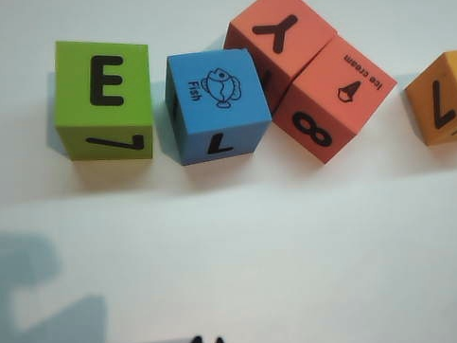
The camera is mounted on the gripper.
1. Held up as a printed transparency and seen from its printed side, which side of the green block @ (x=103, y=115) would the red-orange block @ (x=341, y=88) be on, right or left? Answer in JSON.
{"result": "right"}
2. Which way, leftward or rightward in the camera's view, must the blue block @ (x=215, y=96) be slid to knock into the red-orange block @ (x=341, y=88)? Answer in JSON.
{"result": "rightward"}
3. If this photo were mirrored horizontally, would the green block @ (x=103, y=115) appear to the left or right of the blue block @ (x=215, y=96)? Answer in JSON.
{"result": "right"}
